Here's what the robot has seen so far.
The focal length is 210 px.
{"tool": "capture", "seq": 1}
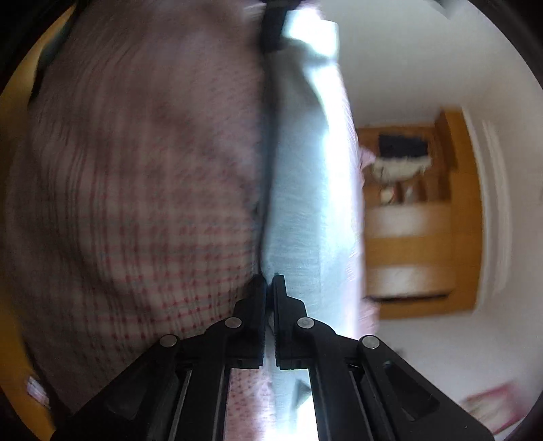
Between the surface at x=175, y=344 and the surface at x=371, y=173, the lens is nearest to the surface at x=175, y=344.
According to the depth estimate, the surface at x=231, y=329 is 3in from the camera.
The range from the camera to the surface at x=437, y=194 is 98in.
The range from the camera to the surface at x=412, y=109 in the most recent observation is 89in.
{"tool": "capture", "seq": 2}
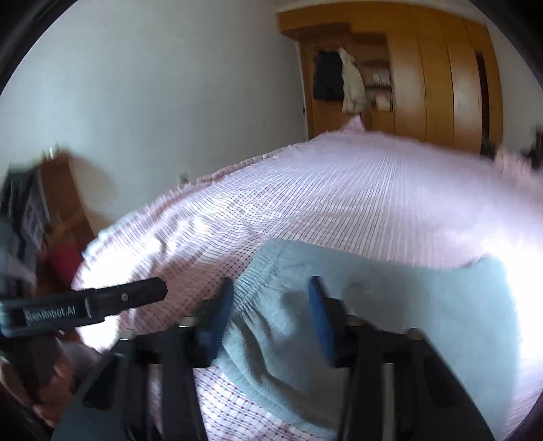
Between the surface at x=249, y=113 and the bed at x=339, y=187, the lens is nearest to the bed at x=339, y=187.
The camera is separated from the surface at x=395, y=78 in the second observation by 68in.
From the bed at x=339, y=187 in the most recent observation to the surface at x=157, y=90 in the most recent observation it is 58in.
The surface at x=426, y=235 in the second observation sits 10in from the camera.
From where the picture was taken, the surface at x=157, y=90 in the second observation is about 43in away.
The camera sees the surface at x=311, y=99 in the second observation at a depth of 112in.
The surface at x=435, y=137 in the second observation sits 70in from the camera.
